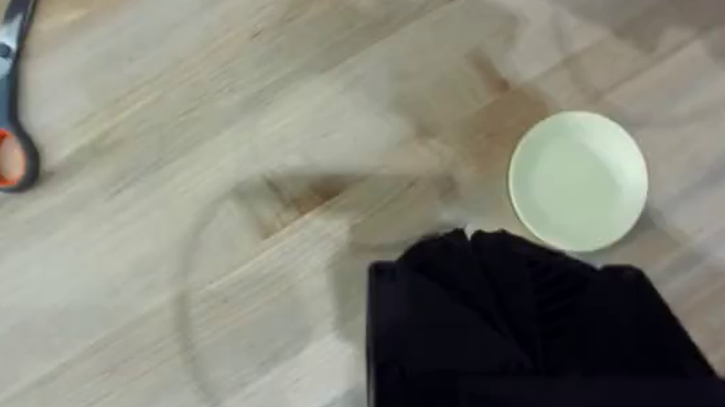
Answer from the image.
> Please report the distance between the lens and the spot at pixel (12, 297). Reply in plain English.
The range from the camera to the spot at pixel (12, 297) is 0.378 meters.
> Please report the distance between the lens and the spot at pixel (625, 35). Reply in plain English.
The range from the camera to the spot at pixel (625, 35) is 0.418 meters.
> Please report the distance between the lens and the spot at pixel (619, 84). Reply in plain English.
The range from the camera to the spot at pixel (619, 84) is 0.415 meters.
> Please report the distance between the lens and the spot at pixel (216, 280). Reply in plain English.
The range from the camera to the spot at pixel (216, 280) is 0.388 meters.
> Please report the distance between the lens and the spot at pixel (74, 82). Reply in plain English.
The range from the camera to the spot at pixel (74, 82) is 0.388 meters.
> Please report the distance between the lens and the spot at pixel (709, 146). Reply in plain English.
The range from the camera to the spot at pixel (709, 146) is 0.417 meters.
